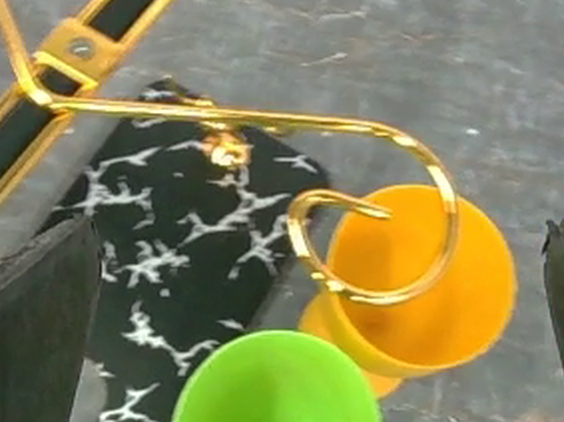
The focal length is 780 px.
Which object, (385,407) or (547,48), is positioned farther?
(547,48)

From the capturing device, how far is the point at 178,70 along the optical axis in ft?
1.796

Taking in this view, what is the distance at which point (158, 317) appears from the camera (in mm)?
471

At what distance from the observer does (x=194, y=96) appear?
1.703 feet

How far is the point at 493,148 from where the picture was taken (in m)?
0.548

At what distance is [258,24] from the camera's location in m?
0.565

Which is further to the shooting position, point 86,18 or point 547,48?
point 547,48

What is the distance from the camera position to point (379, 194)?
357 millimetres

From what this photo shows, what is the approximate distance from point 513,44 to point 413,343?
29.4cm

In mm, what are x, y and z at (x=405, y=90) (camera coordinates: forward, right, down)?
(557, 90, -88)

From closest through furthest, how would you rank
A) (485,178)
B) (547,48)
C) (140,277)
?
(140,277) → (485,178) → (547,48)

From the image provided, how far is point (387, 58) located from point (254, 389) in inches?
11.26

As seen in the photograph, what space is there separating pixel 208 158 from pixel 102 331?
125 mm

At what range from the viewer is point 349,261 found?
0.368m

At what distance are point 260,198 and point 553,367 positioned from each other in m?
0.218

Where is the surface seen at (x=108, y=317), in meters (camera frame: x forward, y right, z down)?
(0.469, -0.101, 0.062)

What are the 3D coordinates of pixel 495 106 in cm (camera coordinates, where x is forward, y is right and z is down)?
(55.9, 15.7, -7.7)

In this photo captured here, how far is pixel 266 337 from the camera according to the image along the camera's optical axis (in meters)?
0.328

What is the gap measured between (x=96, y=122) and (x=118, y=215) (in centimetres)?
7.8

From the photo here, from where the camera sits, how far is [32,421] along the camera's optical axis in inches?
4.74

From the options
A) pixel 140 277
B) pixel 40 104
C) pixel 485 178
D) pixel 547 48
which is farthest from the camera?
pixel 547 48

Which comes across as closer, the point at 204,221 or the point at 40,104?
the point at 40,104

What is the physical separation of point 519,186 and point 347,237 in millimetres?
228
